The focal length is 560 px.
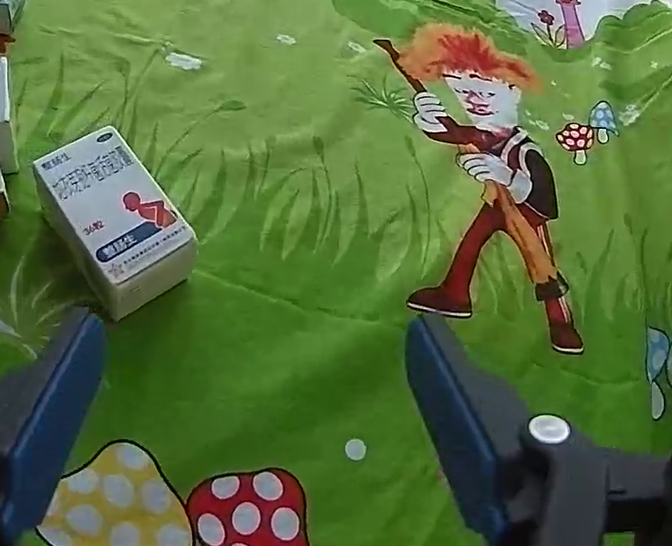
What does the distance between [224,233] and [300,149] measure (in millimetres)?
72

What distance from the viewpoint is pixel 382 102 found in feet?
1.123

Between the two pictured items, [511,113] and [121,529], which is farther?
[511,113]

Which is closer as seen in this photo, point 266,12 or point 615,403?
point 615,403

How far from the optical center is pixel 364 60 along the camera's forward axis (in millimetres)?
355

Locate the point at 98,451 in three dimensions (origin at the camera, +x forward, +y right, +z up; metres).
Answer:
(0.200, -0.091, -0.075)

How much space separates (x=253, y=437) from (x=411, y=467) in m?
0.073

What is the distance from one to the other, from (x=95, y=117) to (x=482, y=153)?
9.44 inches

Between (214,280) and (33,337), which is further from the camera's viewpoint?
(214,280)

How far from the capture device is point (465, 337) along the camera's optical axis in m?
0.282

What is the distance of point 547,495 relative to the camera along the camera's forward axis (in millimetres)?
71

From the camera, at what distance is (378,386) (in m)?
0.254

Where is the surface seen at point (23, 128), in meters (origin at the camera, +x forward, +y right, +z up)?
(0.246, -0.161, 0.071)

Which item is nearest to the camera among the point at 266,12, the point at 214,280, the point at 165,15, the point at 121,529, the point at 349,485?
the point at 121,529

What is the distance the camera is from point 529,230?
33.3 cm

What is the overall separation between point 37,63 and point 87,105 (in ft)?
0.156

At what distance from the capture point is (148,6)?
315 mm

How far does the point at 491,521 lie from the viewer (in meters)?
0.076

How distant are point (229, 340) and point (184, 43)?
0.618ft

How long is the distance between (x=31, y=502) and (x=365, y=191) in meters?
0.252

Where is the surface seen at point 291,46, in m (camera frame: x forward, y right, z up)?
(0.340, -0.027, 0.147)

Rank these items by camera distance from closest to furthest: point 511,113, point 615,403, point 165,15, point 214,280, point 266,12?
point 214,280 → point 615,403 → point 165,15 → point 266,12 → point 511,113

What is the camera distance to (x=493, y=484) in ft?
0.255
